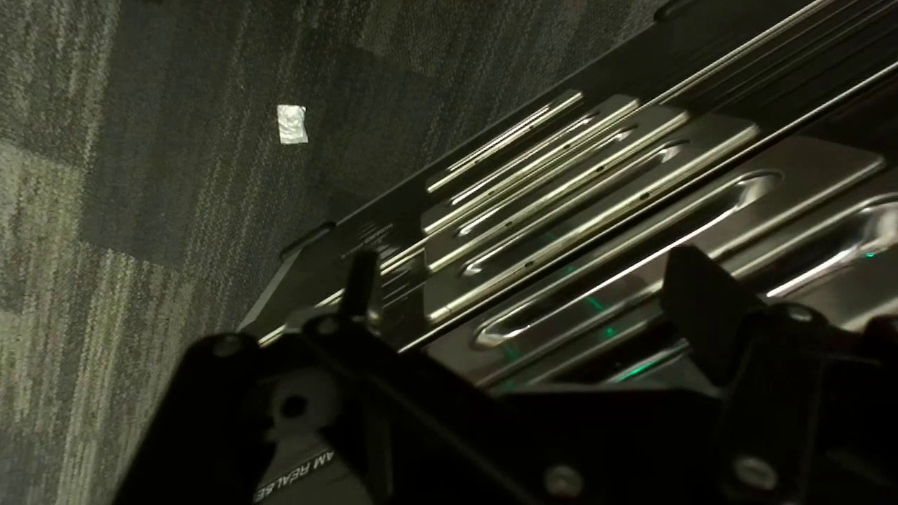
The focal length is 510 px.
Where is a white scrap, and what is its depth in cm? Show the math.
Position in the image: (292, 124)
Opposite edges: (290, 104), (293, 143)
Apparent size = √((293 - 290)² + (143 - 104)²) = 39 px
Actual size ≈ 7.0 cm
Distance from the camera = focal length · actual size / apparent size = 510 · 7.0 / 39 = 91.5 cm
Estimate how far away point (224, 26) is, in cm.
89.6
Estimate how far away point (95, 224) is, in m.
0.993
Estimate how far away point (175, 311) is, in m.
1.039
